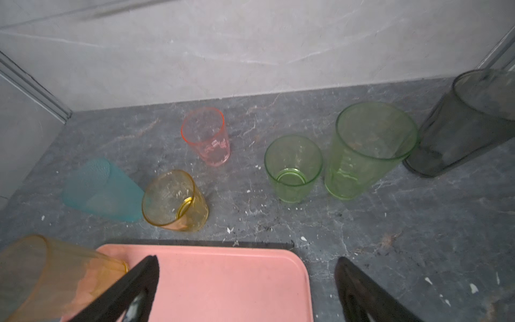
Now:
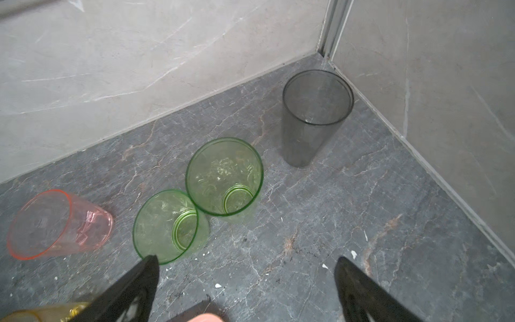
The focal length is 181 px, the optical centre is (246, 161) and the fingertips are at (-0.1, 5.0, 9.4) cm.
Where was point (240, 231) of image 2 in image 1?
[336, 206]
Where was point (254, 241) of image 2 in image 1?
[350, 220]
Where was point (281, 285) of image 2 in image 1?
[369, 270]
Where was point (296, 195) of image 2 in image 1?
[409, 200]
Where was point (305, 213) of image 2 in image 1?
[415, 220]
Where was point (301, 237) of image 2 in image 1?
[405, 240]
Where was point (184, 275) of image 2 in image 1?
[276, 216]
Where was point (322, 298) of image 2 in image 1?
[417, 308]
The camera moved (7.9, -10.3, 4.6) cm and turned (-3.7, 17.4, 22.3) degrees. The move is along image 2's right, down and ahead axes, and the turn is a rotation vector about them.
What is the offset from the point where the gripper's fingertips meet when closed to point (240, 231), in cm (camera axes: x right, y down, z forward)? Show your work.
In image 1: (336, 206)
Lens distortion: small
Corrected for the turn = (336, 206) rotated by (3.7, -17.4, -22.3) degrees = (282, 167)
Disparity in y = 167 − 231 = -64 px
Pixels from centre = 167 − 161 = 6 px
Depth = (focal length × move down − pixels from centre × move ahead) ÷ disparity = (181 × (-10.3) − 6 × 4.6) ÷ (-64) = (-1864.3 − 27.6) ÷ (-64) = -1891.9 ÷ (-64) = 29.6 cm
Right of the camera ≈ -1.0 cm
Down from the camera ≈ 10.8 cm
Offset = (right, down, depth) − fingertips = (-1.0, 10.8, 29.6) − (-0.1, 5.0, 9.4) = (-0.9, 5.8, 20.2) cm
Would the fingertips close on that exact spot? no
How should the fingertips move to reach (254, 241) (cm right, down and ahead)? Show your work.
In image 1: (350, 220)
Lens distortion: small
Corrected for the turn = (350, 220) rotated by (3.7, -17.4, -22.3) degrees = (296, 173)
Disparity in y = 173 − 241 = -68 px
Pixels from centre = 173 − 161 = 12 px
Depth = (focal length × move down − pixels from centre × move ahead) ÷ disparity = (181 × (-10.3) − 12 × 4.6) ÷ (-68) = (-1864.3 − 55.2) ÷ (-68) = -1919.5 ÷ (-68) = 28.2 cm
Right of the camera ≈ 1.4 cm
Down from the camera ≈ 11.7 cm
Offset = (right, down, depth) − fingertips = (1.4, 11.7, 28.2) − (-0.1, 5.0, 9.4) = (1.5, 6.7, 18.8) cm
Would the fingertips close on that exact spot? no
